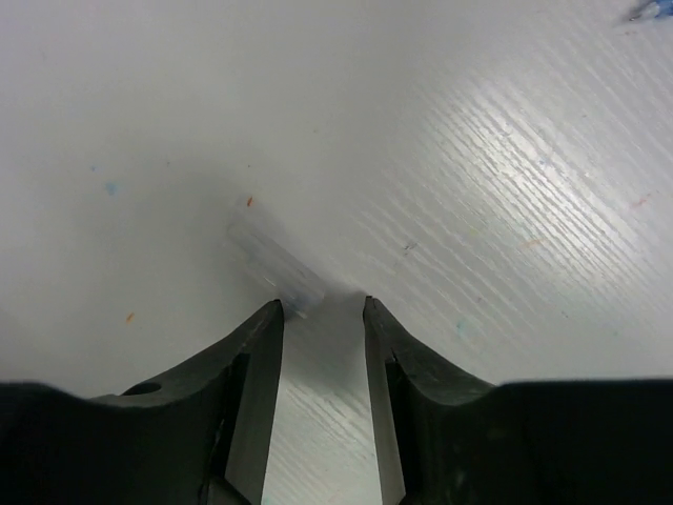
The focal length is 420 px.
Compare the depth of the surface at column 380, row 243 and the surface at column 412, row 407; which is closer to the camera?
A. the surface at column 412, row 407
B. the surface at column 380, row 243
A. the surface at column 412, row 407
Tell me how far into the scene the surface at column 364, row 445 sits, measured from the camera.
A. 33.9 centimetres
B. 71.5 centimetres
C. 7.6 centimetres
D. 16.1 centimetres
D. 16.1 centimetres
From the camera, how far is the surface at column 643, row 119?
A. 65.1 centimetres
B. 13.7 centimetres
C. 29.8 centimetres
B. 13.7 centimetres
I need to know: is the surface at column 278, row 258 over 9.9 centimetres from the camera?
A. No
B. Yes
B. Yes
What distance separates the surface at column 596, row 200 from the camera?
A. 14.2 centimetres
B. 9.4 centimetres
A. 14.2 centimetres
Say the depth of the surface at column 109, row 192.
A. 14.3 centimetres
B. 27.8 centimetres
C. 7.4 centimetres
A. 14.3 centimetres
Could you tell me how far apart the surface at column 380, row 243 and the surface at column 643, row 119 really are?
A. 9.6 centimetres
B. 6.1 centimetres
A. 9.6 centimetres
